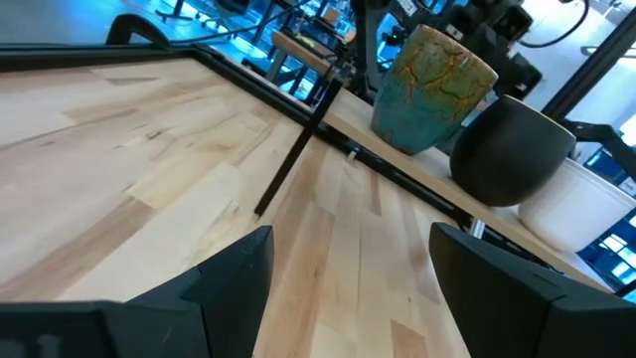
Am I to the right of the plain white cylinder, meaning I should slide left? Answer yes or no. no
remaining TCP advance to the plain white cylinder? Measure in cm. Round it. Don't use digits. twenty-four centimetres
